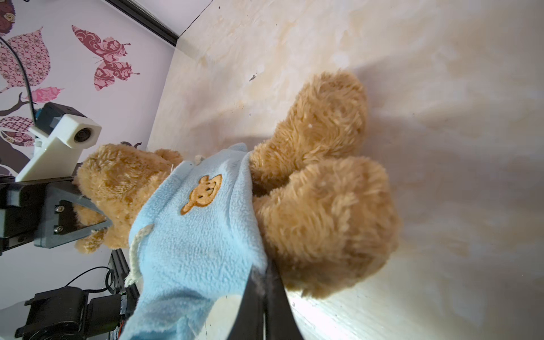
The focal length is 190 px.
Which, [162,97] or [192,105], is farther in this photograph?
[162,97]

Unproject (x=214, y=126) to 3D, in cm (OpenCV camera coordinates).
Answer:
(-9.0, -5.9, 34.6)

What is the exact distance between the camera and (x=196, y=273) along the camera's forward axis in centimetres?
10.1

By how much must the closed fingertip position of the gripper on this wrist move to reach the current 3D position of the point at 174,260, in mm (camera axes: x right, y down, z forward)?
(-51, 4, 17)

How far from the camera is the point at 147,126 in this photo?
2.359 feet

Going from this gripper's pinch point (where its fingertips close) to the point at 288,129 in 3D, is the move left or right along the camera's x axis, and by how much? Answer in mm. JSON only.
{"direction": "right", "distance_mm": 19}

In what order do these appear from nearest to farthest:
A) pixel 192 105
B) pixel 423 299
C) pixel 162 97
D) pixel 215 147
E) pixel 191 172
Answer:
pixel 423 299
pixel 191 172
pixel 215 147
pixel 192 105
pixel 162 97

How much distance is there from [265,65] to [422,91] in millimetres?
198

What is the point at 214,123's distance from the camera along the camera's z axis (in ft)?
1.13

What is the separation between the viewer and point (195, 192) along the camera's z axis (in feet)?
0.46

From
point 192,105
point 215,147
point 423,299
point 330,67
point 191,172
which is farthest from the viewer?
point 192,105

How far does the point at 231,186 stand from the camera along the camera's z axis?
124 mm

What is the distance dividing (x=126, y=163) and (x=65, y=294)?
378 millimetres

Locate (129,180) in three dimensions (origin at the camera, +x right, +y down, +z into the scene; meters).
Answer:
(-0.134, 0.018, 0.191)

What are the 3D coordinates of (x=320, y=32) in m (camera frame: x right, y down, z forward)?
(0.065, -0.137, 0.217)

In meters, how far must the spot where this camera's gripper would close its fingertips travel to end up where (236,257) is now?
0.01

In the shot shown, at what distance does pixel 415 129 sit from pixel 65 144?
34.7 cm

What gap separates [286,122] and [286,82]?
4.33 inches

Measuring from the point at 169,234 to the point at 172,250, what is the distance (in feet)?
0.04

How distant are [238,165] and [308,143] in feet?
0.18

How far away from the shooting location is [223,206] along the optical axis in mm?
113

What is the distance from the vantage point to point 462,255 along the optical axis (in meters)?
0.10

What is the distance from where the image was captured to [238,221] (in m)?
0.10

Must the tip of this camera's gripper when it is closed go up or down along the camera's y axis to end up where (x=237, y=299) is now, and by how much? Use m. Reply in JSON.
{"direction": "down", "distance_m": 0.093}

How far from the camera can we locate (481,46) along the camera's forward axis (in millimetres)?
119

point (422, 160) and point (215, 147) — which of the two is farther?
point (215, 147)

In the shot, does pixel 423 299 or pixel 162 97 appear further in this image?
pixel 162 97
